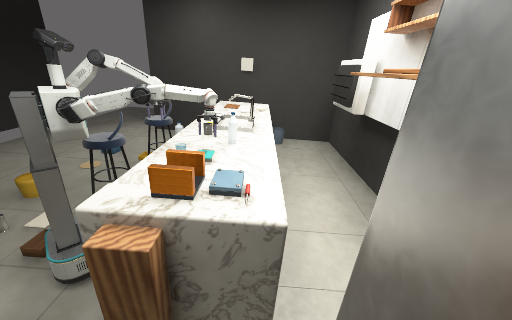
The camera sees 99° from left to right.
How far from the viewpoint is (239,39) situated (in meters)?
4.47

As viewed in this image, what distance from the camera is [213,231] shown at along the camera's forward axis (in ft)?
3.09

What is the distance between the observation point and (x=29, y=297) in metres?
1.46

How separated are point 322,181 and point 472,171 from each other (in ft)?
10.28

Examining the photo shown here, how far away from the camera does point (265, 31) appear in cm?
440.0

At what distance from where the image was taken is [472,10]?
1.018 feet

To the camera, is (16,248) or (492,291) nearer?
(492,291)

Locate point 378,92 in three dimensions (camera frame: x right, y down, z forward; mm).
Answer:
(1454, -801, 2585)

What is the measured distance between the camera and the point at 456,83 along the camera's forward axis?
1.072ft

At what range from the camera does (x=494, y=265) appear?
0.26 metres

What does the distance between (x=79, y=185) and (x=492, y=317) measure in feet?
11.58

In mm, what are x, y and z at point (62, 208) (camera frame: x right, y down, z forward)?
(-1270, 318, 1429)

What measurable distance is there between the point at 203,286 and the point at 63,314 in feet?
3.48

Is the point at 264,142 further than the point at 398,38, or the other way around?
the point at 398,38

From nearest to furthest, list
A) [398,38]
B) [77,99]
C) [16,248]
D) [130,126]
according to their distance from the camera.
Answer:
1. [77,99]
2. [16,248]
3. [398,38]
4. [130,126]

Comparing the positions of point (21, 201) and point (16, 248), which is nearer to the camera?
point (16, 248)

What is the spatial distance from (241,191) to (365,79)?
2414 mm

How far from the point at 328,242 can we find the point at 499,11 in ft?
7.04

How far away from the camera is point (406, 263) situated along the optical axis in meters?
0.40

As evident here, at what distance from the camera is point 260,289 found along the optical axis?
1.07 m

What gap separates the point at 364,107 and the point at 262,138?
5.303ft

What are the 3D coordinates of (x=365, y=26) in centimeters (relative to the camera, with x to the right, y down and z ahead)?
(190.0, -231.6, 377.9)

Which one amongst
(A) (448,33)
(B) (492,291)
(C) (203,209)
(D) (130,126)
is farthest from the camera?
(D) (130,126)
